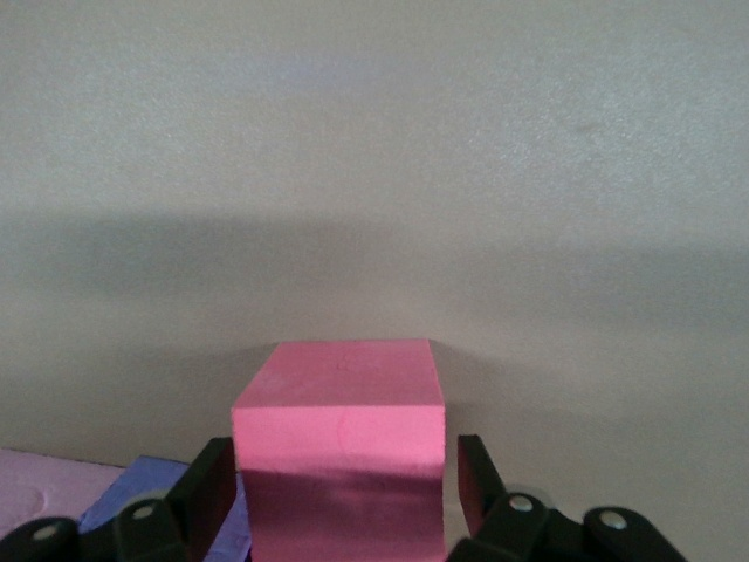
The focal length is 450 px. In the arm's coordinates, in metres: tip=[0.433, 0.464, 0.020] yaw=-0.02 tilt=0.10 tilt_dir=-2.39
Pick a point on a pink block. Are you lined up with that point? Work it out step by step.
Pink block: at (341, 463)
Spot straight below the gripper: (347, 447)
Gap right in the image ~ 0.004 m
Gap up in the image ~ 0.018 m (as if seen from straight overhead; perspective puts the point's pixel below the landing spot)
Image right, in the arm's axes = (cos(yaw), sin(yaw)) = (cos(-0.02), sin(-0.02)) = (1.000, -0.020)
Image up, in the arm's axes = (-sin(yaw), cos(yaw)) = (0.020, 1.000)
Move = gap right * image right + gap up * image up = 0.004 * (1.000, -0.020) + 0.018 * (0.020, 1.000) = (0.004, 0.018) m
New position = tip + move = (0.433, 0.464) + (0.004, 0.018) = (0.437, 0.482) m
Length of the move = sqrt(0.004**2 + 0.018**2) = 0.018 m
Lined up (within 0.02 m)? 0.018 < 0.02, so yes
